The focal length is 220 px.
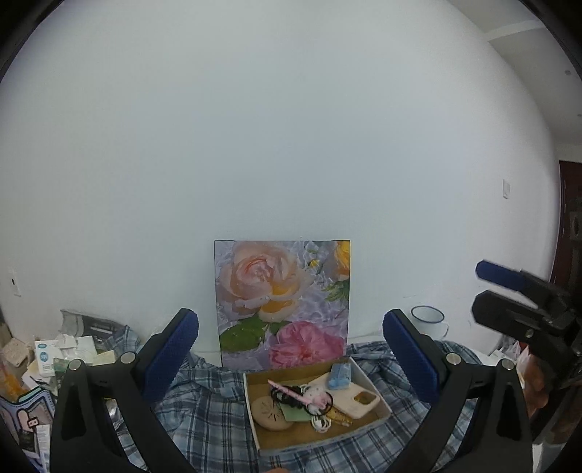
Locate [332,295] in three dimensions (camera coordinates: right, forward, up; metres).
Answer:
(0.093, 0.483, -0.112)

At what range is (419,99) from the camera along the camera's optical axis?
501 millimetres

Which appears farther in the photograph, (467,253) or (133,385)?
(467,253)

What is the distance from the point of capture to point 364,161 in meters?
0.49

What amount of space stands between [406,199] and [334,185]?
225mm

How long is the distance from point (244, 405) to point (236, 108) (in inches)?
23.88

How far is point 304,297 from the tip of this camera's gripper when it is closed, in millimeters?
351

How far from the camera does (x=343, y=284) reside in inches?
19.22

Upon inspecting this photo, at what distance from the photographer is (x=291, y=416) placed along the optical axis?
0.990ft

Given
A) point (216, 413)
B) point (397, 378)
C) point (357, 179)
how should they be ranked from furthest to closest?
point (357, 179) > point (397, 378) > point (216, 413)

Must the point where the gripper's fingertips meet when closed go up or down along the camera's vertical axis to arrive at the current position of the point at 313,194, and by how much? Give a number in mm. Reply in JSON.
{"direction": "up", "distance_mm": 147}

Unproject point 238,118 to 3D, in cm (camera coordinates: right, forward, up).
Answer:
(-11.1, 41.2, 27.2)

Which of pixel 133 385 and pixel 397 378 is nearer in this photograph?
pixel 133 385

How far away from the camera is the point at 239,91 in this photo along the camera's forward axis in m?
0.40

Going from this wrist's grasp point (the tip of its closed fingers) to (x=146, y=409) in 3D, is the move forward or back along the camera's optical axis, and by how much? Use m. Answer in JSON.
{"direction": "back", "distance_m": 0.090}

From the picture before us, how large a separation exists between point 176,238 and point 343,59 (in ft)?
1.99

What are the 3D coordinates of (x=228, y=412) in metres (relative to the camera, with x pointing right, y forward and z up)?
(-0.115, 0.319, -0.310)

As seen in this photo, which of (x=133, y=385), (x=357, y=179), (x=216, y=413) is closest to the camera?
(x=133, y=385)

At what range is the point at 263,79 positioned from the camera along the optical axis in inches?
15.76

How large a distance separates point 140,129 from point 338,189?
0.48 metres

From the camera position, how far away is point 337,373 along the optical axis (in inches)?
15.11

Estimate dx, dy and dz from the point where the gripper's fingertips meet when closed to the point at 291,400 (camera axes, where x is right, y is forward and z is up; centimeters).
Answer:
(0.1, 19.5, -23.6)

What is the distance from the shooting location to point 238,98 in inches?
15.78

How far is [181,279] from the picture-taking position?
0.45 meters

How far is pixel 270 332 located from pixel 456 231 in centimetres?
68.3

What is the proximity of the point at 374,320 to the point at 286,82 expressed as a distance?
0.67 meters

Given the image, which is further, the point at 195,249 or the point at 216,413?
the point at 195,249
